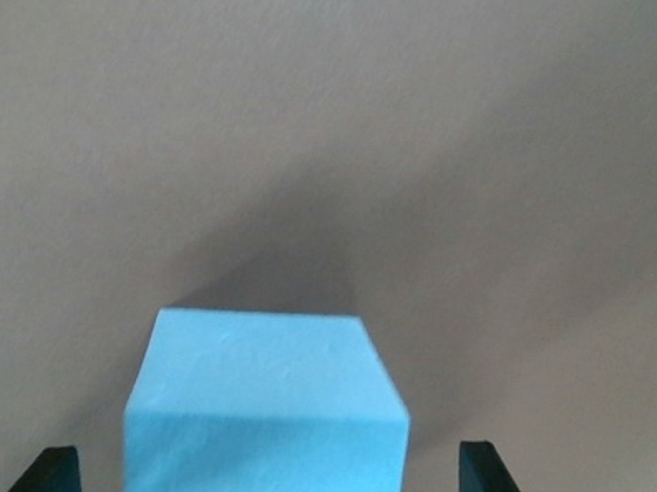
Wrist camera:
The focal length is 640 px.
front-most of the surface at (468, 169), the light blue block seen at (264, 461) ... the light blue block seen at (264, 461)
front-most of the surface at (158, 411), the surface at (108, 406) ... the surface at (158, 411)
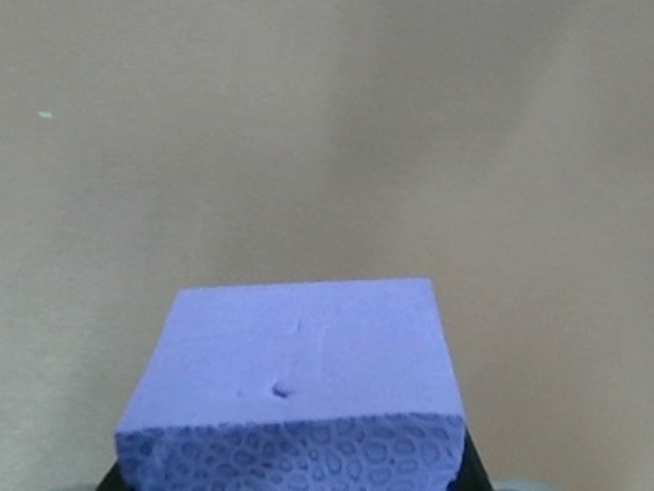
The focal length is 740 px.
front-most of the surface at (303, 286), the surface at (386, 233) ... the surface at (303, 286)
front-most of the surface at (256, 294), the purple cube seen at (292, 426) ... the purple cube seen at (292, 426)
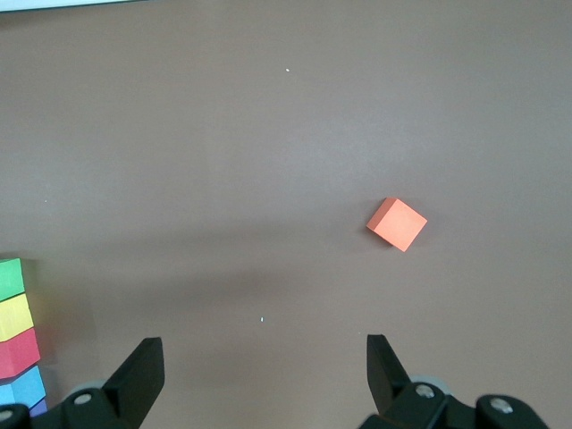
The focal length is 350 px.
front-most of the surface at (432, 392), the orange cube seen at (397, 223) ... the surface at (432, 392)
